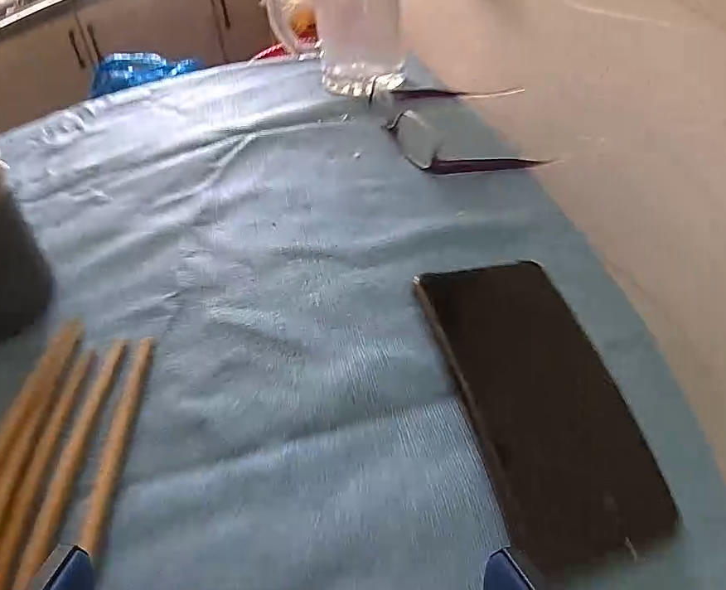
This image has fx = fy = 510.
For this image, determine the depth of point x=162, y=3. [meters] 1.165m
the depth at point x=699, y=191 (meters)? 0.337m
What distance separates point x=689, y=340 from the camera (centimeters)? 37.5cm
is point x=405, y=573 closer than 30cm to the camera yep
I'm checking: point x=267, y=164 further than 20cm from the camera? yep
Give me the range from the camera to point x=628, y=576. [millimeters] 161mm
